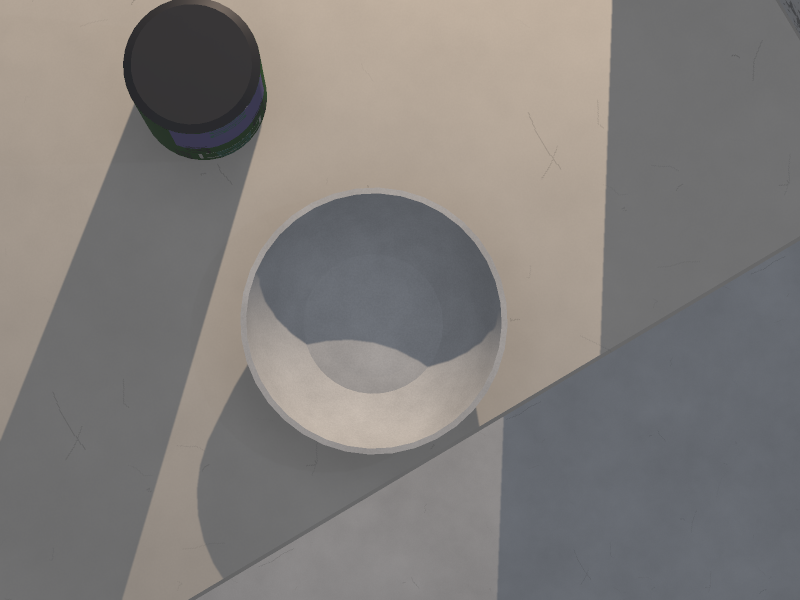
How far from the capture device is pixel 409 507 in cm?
217.2

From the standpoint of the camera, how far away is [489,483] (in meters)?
2.175

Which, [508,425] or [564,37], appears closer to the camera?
[564,37]

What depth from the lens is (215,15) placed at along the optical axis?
1.269 m

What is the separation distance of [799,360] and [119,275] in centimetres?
93.7

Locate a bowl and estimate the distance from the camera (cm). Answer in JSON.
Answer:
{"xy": [373, 321], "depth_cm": 138.0}

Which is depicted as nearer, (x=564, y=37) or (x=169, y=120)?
(x=169, y=120)

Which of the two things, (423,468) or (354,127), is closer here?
(354,127)

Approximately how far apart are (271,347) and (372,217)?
8.5 cm

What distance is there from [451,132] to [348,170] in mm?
58

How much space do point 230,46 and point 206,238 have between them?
14.8 centimetres

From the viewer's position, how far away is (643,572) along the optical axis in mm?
2174

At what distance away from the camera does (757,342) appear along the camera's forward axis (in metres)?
2.187

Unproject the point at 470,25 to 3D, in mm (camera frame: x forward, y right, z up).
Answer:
(1394, 37, 145)

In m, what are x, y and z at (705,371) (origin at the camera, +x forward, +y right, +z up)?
(2.185, 0.252, -0.059)

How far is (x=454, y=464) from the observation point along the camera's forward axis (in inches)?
85.64

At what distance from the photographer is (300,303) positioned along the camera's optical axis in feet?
4.519

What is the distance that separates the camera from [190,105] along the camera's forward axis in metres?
1.266
